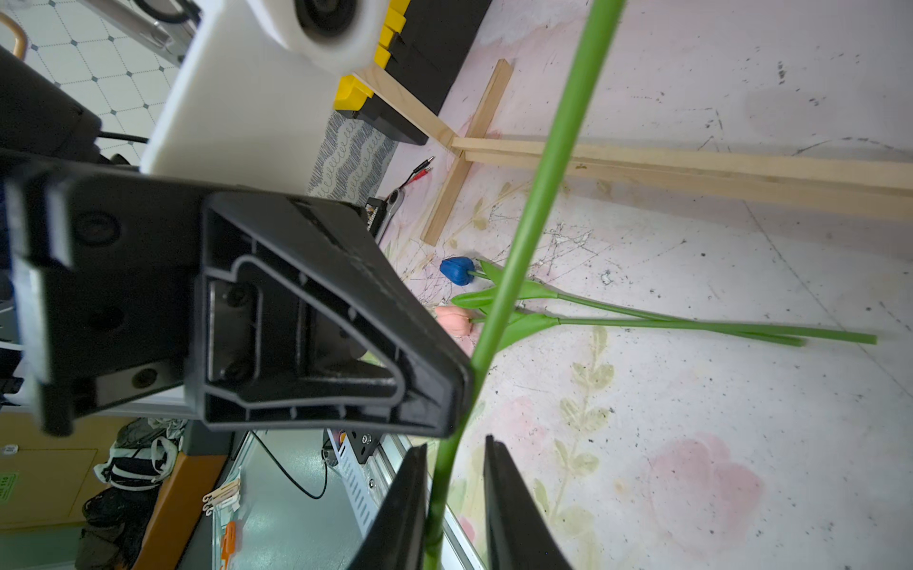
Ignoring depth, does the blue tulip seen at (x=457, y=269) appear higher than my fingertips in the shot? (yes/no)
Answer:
yes
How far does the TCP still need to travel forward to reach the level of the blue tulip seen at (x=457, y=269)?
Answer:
28.6 centimeters
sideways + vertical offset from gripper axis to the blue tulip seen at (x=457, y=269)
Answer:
0.4 centimeters right, then 7.4 centimeters down
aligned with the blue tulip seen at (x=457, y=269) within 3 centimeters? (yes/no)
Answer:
no
